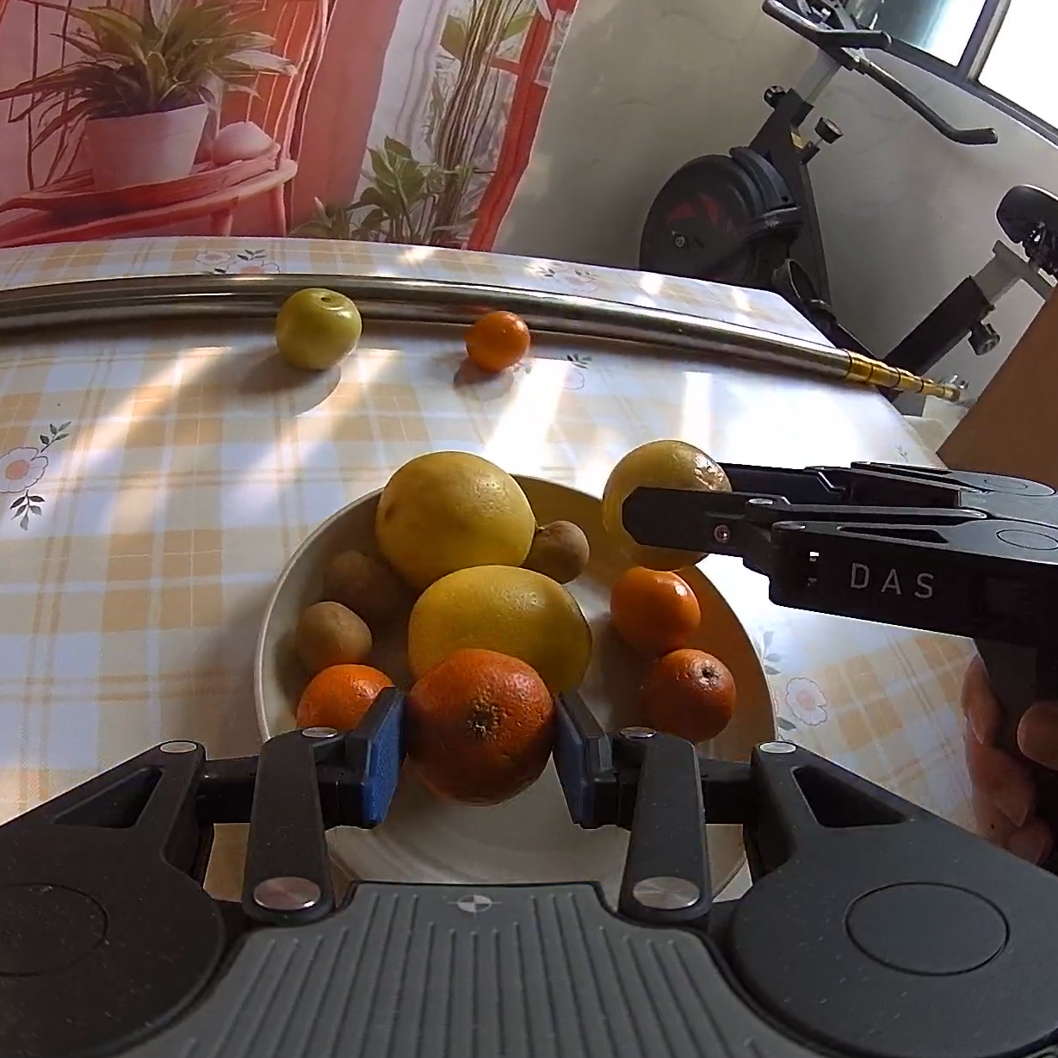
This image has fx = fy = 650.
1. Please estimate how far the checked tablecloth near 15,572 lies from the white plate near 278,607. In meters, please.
0.121m
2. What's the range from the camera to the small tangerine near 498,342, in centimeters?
36.0cm
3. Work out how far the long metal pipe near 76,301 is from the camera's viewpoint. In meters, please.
0.305m
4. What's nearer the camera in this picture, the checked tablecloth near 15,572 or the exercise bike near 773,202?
the checked tablecloth
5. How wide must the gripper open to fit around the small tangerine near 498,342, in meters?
0.040m
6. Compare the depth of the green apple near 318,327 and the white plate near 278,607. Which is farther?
the green apple
